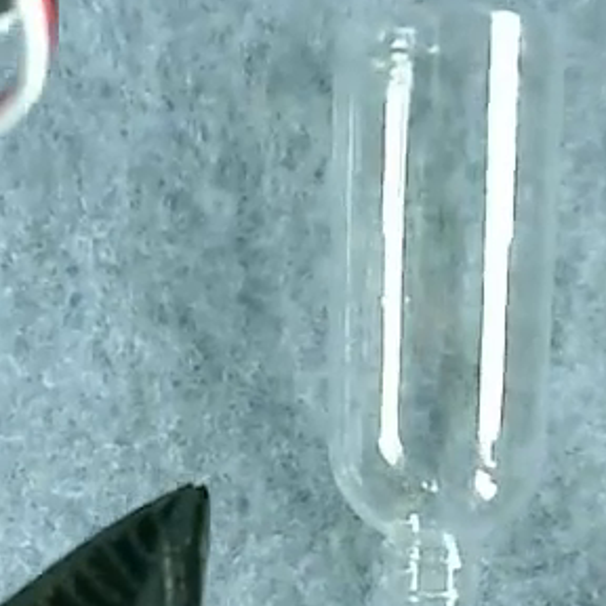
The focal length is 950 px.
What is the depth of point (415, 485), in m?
0.20
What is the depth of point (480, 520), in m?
0.21
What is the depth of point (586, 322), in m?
0.20
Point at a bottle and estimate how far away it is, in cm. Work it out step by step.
Location: (445, 91)
Opposite edges: (334, 307), (551, 315)
Apparent size = √((551 − 334)² + (315 − 307)²) = 217 px
Actual size ≈ 4.7 cm
Depth = focal length × actual size ÷ apparent size = 950 × 4.7 ÷ 217 = 20.6 cm
